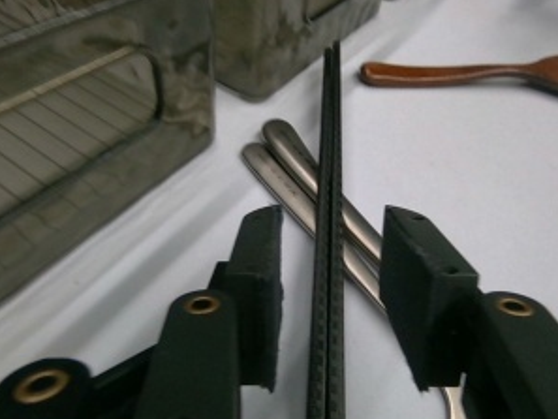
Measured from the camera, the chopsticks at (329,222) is 15.8 centimeters away.
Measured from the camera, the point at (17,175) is 16.4 centimeters away.
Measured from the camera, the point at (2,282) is 13.2 centimeters away.
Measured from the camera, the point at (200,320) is 6.5 centimeters away.
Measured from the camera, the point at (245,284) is 7.3 centimeters away.
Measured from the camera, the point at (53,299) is 14.0 centimeters away.
